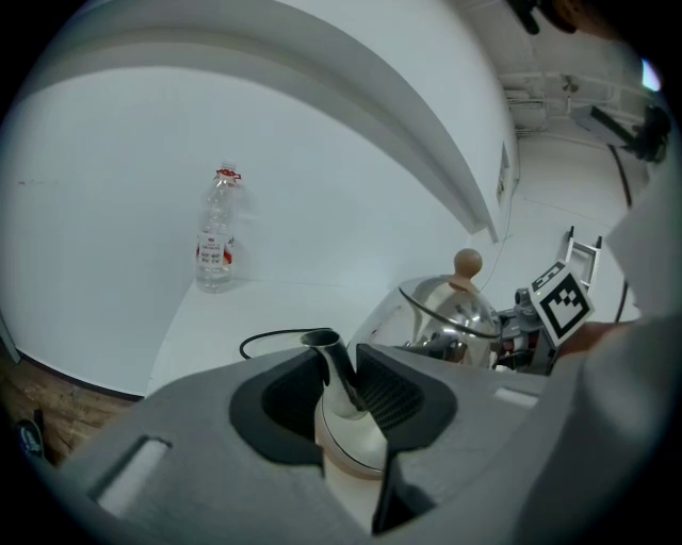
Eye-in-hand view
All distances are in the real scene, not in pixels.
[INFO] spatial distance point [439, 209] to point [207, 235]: 100.2 cm
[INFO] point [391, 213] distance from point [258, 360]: 66.9 cm
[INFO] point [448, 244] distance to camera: 97.1 cm
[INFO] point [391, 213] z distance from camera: 62.4 cm
